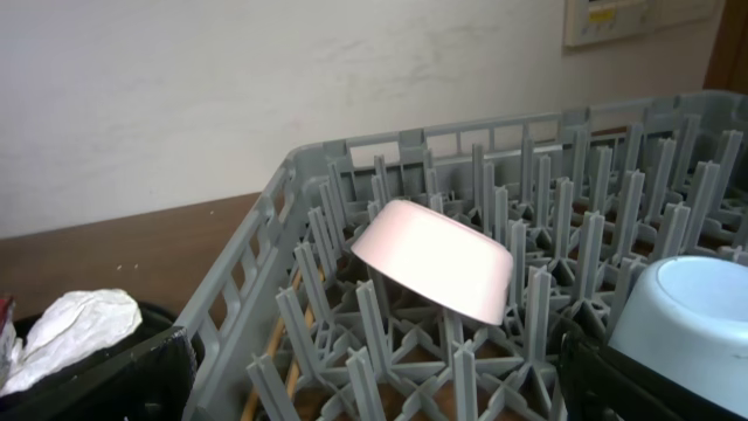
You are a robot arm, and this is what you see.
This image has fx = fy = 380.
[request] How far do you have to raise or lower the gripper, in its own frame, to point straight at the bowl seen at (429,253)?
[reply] down: 2.1 in
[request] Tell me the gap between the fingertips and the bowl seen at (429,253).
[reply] 5.9 in
